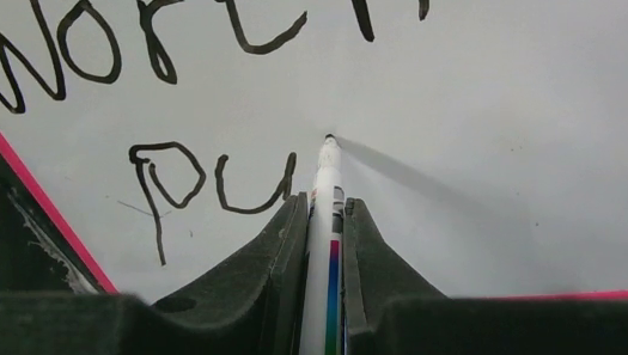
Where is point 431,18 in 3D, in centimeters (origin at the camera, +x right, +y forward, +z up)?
(3.7, 16.0, 5.1)

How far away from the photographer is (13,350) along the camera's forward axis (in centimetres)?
3.4

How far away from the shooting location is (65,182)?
8.97 inches

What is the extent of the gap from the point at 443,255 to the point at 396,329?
21.1 centimetres

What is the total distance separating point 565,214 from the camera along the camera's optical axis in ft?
0.701

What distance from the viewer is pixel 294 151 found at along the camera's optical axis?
0.204m

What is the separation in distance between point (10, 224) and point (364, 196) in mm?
244

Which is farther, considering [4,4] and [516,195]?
[516,195]

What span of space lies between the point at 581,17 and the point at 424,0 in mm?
50

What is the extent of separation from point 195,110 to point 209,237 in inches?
2.84

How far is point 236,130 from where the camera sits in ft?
0.657

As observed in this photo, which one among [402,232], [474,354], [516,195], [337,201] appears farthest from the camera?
[402,232]

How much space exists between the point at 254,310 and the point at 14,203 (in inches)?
12.57

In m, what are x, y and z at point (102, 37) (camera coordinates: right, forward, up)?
(-0.072, 0.178, 0.048)

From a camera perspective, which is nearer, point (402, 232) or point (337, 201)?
point (337, 201)

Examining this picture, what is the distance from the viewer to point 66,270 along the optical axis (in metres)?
0.330

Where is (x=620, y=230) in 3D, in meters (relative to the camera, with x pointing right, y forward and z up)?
(0.132, 0.216, -0.023)

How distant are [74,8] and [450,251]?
0.584 ft

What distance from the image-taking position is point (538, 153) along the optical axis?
193mm

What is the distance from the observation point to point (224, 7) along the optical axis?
165mm

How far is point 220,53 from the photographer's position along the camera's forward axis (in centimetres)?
17.7

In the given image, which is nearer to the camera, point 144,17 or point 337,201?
point 337,201

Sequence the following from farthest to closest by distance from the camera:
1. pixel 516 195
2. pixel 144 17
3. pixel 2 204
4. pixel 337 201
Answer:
pixel 2 204
pixel 516 195
pixel 144 17
pixel 337 201
